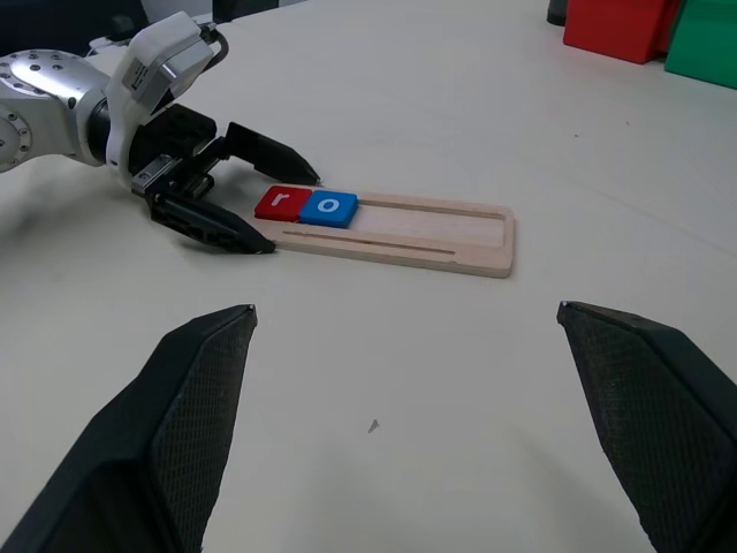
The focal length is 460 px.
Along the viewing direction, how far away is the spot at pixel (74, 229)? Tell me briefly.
About 311mm.
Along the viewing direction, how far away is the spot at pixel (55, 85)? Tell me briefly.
About 288mm.
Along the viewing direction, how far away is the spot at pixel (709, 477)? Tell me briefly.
About 60mm.
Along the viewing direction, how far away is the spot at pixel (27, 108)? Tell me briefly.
About 276mm.
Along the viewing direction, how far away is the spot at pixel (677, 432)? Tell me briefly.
About 65mm.
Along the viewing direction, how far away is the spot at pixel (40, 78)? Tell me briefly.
About 288mm.
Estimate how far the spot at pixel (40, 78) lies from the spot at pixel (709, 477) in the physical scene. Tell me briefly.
Close to 372mm.
